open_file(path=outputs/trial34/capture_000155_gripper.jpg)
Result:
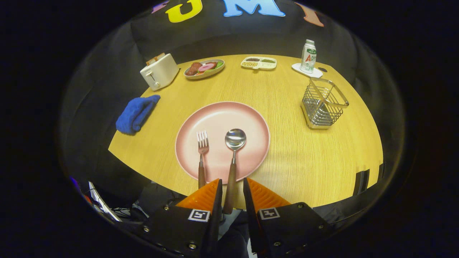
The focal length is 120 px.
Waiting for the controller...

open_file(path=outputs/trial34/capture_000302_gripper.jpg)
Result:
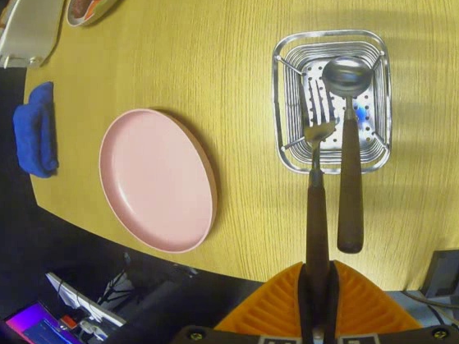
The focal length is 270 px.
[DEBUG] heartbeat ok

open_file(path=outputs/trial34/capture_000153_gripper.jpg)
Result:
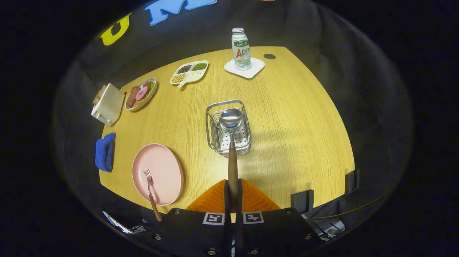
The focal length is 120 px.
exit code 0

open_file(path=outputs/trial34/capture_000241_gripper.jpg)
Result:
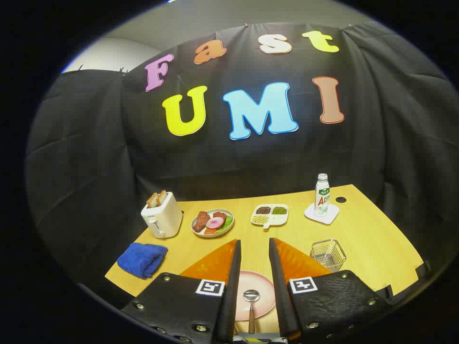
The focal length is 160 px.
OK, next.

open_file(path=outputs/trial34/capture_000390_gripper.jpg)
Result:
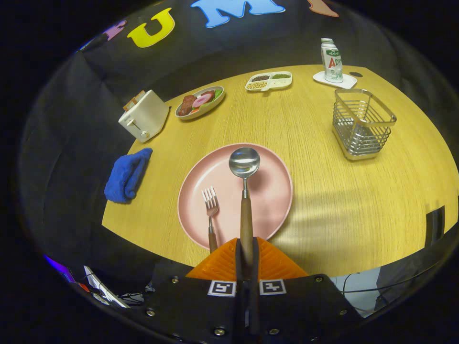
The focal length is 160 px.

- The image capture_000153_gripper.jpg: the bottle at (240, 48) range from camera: 12 inches
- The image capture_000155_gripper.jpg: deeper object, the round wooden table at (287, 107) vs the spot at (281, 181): the round wooden table at (287, 107)
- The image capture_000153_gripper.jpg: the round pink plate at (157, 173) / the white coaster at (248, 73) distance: 19 inches
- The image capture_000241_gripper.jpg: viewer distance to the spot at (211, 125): 33 inches
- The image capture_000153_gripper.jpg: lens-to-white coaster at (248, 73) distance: 15 inches
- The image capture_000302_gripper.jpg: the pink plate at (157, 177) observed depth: 15 inches
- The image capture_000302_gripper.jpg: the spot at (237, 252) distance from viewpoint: 14 inches
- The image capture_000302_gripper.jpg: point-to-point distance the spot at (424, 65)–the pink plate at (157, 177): 14 inches
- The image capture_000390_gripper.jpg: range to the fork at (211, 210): 11 inches
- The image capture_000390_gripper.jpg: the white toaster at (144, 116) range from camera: 19 inches
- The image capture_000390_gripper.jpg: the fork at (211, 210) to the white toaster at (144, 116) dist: 18 inches
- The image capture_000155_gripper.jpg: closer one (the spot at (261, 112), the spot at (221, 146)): the spot at (221, 146)
